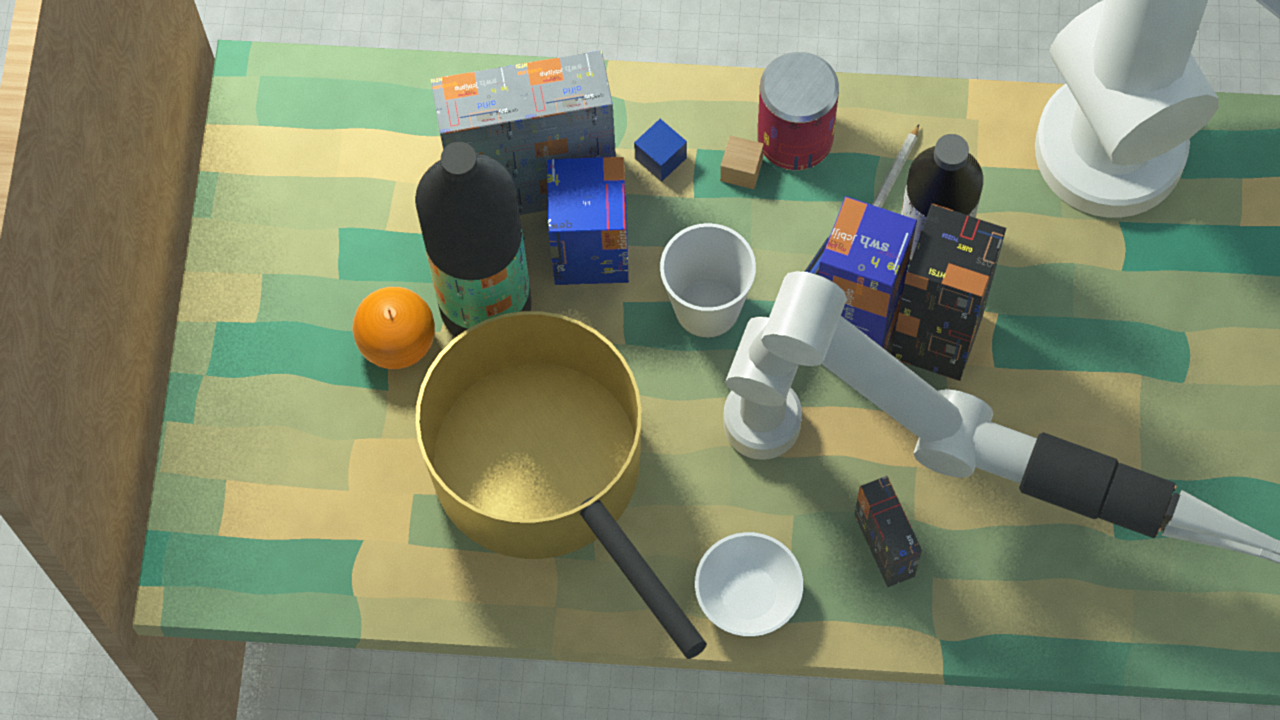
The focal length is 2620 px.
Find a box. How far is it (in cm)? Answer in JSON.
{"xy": [588, 220], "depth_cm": 237.9}
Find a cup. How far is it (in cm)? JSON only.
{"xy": [707, 277], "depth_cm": 248.1}
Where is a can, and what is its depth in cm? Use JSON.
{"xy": [797, 110], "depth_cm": 243.0}
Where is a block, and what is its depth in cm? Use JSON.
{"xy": [741, 162], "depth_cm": 249.6}
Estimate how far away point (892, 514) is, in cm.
231.2
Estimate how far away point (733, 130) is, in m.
2.55
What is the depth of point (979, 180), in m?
2.36
